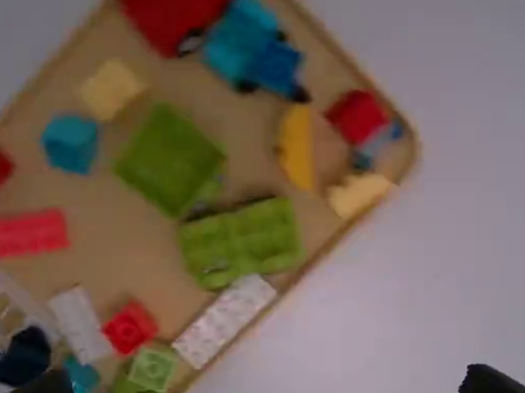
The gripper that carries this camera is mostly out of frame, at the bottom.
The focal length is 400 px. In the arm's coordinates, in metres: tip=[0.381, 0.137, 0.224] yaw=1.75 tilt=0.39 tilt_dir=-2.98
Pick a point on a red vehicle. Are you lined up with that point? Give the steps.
Red vehicle: at (174, 22)
Going straight down, the gripper lands at: (267, 270)
Gap right in the picture ≈ -0.067 m
Gap up in the picture ≈ 0.185 m
Picture right, in the arm's axes = (cos(yaw), sin(yaw)) = (cos(1.75), sin(1.75)) = (-0.178, 0.984)
Picture up, in the arm's axes = (-sin(yaw), cos(yaw)) = (-0.984, -0.178)
Move = gap right × picture right + gap up × picture up = -0.067 × (-0.178, 0.984) + 0.185 × (-0.984, -0.178) = (-0.170, -0.099) m
New position = tip + move = (0.381, 0.137) + (-0.170, -0.099) = (0.211, 0.038) m
Distance to move = √((-0.170)² + (-0.099)²) = 0.197 m
Lined up (within 0.02 m)? 0.197 ≥ 0.02, so no
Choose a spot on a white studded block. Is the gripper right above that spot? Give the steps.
White studded block: at (71, 306)
Going straight down, the gripper lands at: (267, 270)
Gap right in the picture ≈ -0.166 m
Gap up in the picture ≈ -0.034 m
Picture right, in the arm's axes = (cos(yaw), sin(yaw)) = (cos(1.75), sin(1.75)) = (-0.178, 0.984)
Picture up, in the arm's axes = (-sin(yaw), cos(yaw)) = (-0.984, -0.178)
Move = gap right × picture right + gap up × picture up = -0.166 × (-0.178, 0.984) + (-0.034) × (-0.984, -0.178) = (0.063, -0.157) m
New position = tip + move = (0.381, 0.137) + (0.063, -0.157) = (0.444, -0.020) m
Distance to move = √(0.063² + (-0.157)²) = 0.169 m
Lined up (within 0.02 m)? 0.169 ≥ 0.02, so no
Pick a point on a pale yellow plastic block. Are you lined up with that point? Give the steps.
Pale yellow plastic block: at (112, 88)
Going straight down, the gripper lands at: (267, 270)
Gap right in the picture ≈ -0.119 m
Gap up in the picture ≈ 0.140 m
Picture right, in the arm's axes = (cos(yaw), sin(yaw)) = (cos(1.75), sin(1.75)) = (-0.178, 0.984)
Picture up, in the arm's axes = (-sin(yaw), cos(yaw)) = (-0.984, -0.178)
Move = gap right × picture right + gap up × picture up = -0.119 × (-0.178, 0.984) + 0.140 × (-0.984, -0.178) = (-0.117, -0.142) m
New position = tip + move = (0.381, 0.137) + (-0.117, -0.142) = (0.264, -0.005) m
Distance to move = √((-0.117)² + (-0.142)²) = 0.184 m
Lined up (within 0.02 m)? 0.184 ≥ 0.02, so no
